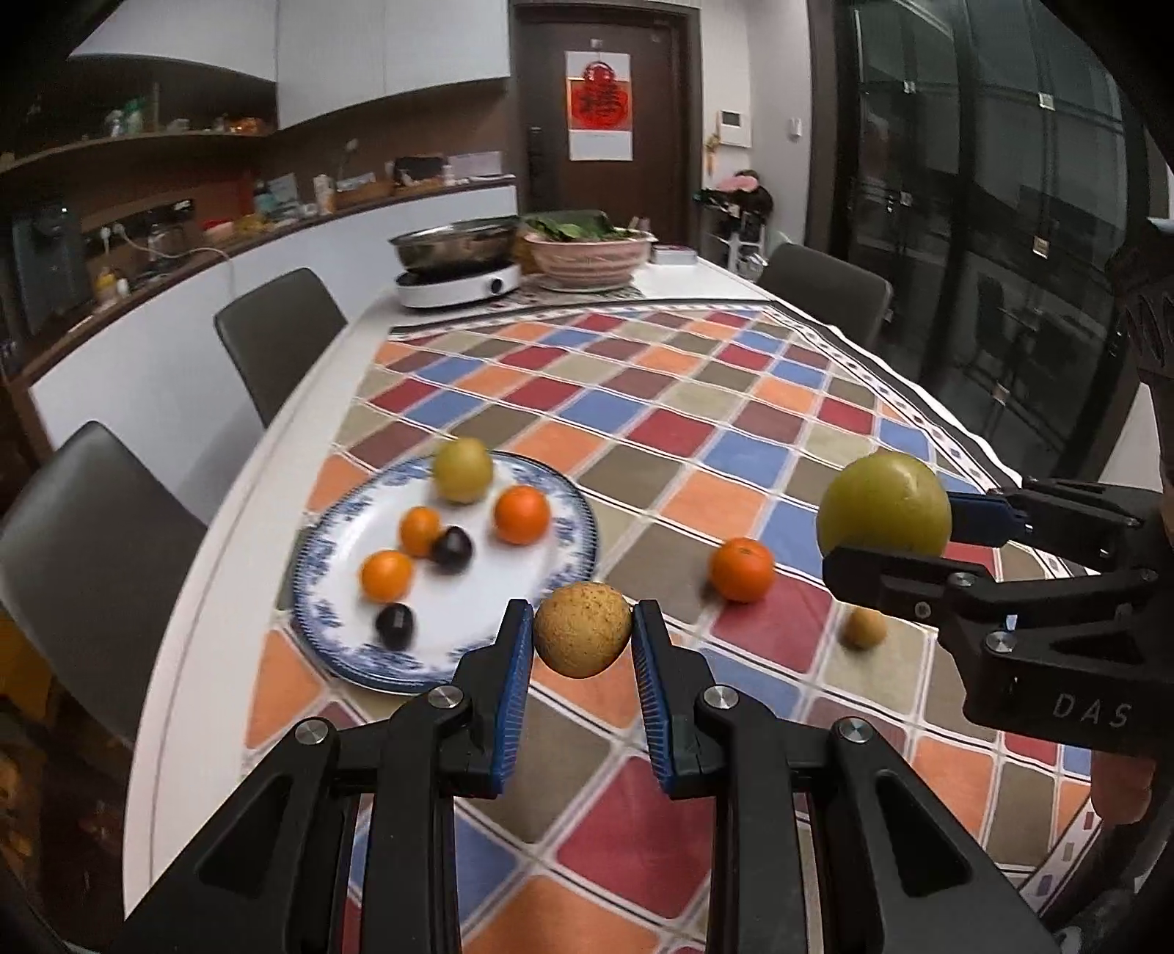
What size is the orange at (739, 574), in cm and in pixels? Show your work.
Real size ≈ 4.1 cm
Edges: (730, 604), (751, 539)
Apparent size = sqrt((751 - 730)^2 + (604 - 539)^2) = 68 px
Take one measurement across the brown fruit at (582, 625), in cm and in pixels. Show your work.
Real size ≈ 2.6 cm
Edges: (580, 581), (585, 679)
Apparent size = sqrt((585 - 580)^2 + (679 - 581)^2) = 98 px
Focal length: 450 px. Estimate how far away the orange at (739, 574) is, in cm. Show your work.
Distance from the camera = focal length * real size / apparent size = 450 * 4.1 / 68 = 27.1 cm
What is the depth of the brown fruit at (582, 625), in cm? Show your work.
Distance from the camera = focal length * real size / apparent size = 450 * 2.6 / 98 = 11.9 cm
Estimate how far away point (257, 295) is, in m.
0.662
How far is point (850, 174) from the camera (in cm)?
128.5
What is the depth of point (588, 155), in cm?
184.2
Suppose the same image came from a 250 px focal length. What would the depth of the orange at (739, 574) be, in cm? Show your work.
Distance from the camera = focal length * real size / apparent size = 250 * 4.1 / 68 = 15.1 cm
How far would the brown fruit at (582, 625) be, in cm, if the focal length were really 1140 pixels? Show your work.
Distance from the camera = focal length * real size / apparent size = 1140 * 2.6 / 98 = 30.2 cm
